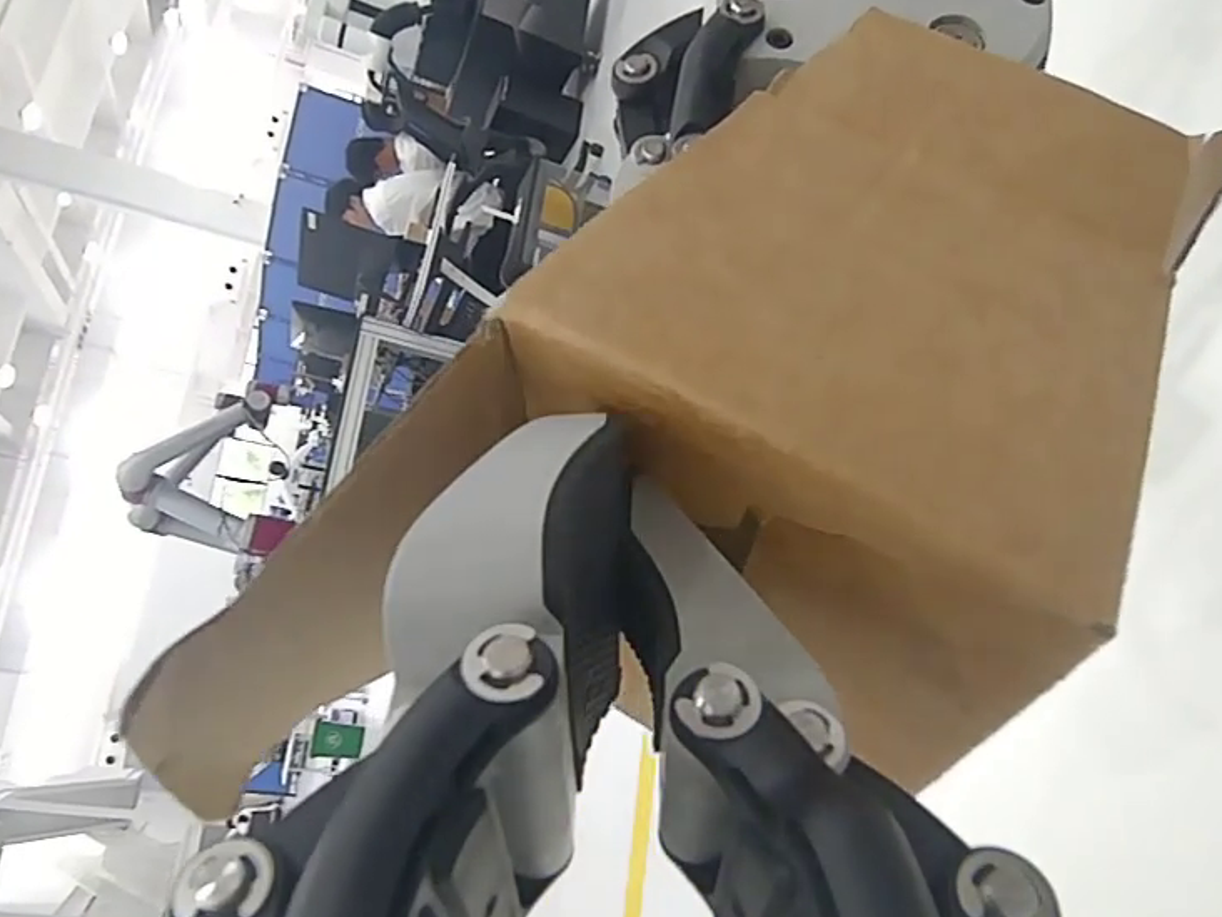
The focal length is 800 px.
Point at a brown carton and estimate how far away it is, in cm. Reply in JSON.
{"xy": [880, 324], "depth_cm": 13.1}
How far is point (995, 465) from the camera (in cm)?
12.0
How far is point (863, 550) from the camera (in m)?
0.116
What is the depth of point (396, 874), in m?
0.071
